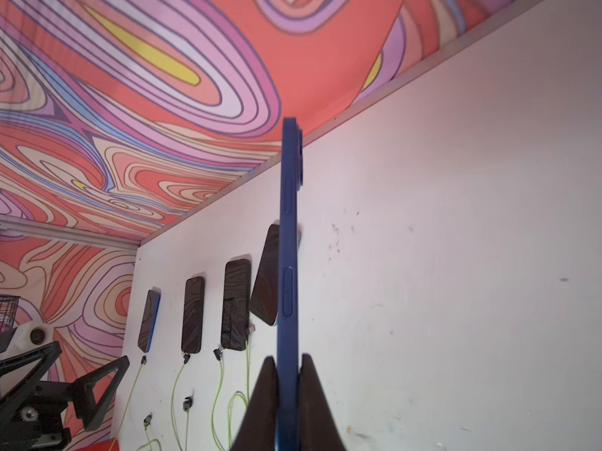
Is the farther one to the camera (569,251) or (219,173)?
(219,173)

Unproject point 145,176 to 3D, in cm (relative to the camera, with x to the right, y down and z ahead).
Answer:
(-36.4, -10.7, 57.4)

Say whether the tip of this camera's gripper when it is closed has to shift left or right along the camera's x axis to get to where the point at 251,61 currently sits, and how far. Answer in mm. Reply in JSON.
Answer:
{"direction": "left", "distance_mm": 66}

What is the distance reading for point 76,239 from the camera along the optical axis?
2.628ft

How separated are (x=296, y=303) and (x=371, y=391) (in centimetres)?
26.6

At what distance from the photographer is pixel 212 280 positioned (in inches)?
21.41

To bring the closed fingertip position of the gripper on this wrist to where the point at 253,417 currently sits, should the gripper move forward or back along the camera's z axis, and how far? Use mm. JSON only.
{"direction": "back", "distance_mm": 31}

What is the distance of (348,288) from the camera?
1.097ft

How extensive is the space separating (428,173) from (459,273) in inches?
4.36

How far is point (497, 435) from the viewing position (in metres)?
0.219

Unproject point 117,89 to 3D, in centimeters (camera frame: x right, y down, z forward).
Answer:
(-28.1, -19.5, 37.4)

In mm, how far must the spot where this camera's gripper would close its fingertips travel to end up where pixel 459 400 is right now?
229

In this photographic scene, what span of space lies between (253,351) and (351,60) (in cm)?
44.5

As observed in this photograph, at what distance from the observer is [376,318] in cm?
30.2

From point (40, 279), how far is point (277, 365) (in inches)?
39.73

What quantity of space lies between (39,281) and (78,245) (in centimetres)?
13.7

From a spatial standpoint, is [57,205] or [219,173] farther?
[57,205]

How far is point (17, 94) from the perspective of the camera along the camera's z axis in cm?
37.0

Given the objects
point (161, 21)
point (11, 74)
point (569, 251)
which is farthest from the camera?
point (11, 74)

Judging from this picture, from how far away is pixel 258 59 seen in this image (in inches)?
13.67

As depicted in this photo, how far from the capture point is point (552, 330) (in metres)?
0.213

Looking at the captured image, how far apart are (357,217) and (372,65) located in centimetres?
20.6

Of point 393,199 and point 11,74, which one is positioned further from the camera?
point 11,74

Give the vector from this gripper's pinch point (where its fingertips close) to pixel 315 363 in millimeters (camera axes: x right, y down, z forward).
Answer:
(22, 122, 246)

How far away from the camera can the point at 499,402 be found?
0.731 ft

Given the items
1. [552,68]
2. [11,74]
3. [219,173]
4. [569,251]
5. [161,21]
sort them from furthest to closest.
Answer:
[219,173]
[11,74]
[161,21]
[552,68]
[569,251]

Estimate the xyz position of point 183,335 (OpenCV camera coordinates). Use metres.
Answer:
(-0.266, 0.231, 0.557)
